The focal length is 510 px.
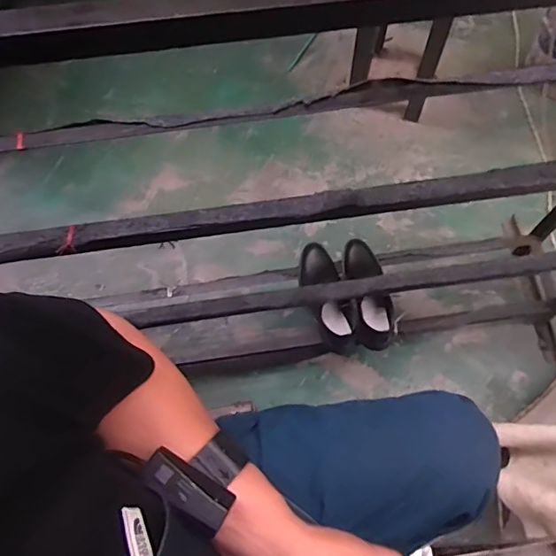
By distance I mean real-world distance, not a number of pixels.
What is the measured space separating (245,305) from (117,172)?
31.07 inches

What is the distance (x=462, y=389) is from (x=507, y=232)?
45.3 cm

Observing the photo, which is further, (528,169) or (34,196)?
(34,196)

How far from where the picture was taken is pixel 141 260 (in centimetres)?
136.4

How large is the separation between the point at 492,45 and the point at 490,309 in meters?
0.987

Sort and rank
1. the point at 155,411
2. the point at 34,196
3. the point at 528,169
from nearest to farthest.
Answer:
1. the point at 155,411
2. the point at 528,169
3. the point at 34,196

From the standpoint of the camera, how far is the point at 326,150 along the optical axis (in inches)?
59.05

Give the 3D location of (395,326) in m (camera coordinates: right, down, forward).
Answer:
(0.270, 0.111, 1.174)

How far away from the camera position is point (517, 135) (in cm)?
154.5

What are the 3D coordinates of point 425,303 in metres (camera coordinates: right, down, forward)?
(0.384, 0.066, 1.331)

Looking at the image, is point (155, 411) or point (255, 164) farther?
point (255, 164)

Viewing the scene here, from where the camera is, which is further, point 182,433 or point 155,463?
point 182,433

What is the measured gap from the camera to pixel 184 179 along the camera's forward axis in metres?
1.496

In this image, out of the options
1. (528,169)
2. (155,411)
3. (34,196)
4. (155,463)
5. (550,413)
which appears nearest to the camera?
(155,463)

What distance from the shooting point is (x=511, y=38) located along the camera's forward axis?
1710 mm

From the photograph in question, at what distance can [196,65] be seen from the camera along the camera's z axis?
5.356 feet

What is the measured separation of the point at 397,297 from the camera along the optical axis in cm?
129.6

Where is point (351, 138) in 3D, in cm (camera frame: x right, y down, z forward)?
(21.8, -41.7, 152.6)

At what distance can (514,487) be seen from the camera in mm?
930

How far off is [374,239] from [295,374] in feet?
1.451

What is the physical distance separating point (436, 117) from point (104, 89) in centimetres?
103.2

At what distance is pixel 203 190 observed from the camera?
1488mm

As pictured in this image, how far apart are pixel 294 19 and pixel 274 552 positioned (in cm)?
41.2
